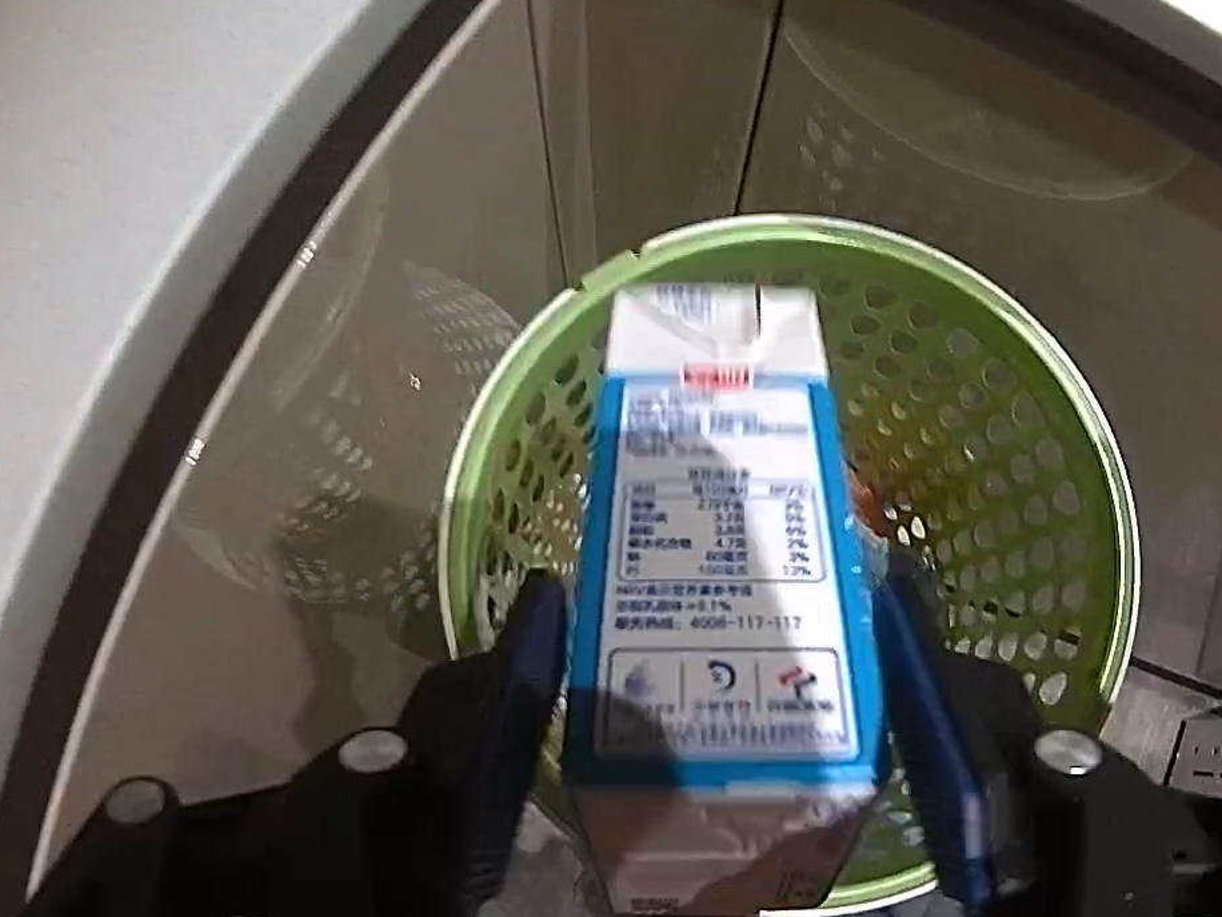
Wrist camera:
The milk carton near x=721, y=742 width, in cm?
3.8

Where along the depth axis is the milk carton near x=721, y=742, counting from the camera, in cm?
8.9

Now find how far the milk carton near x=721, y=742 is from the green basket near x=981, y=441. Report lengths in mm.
318

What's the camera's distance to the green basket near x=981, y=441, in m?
0.381

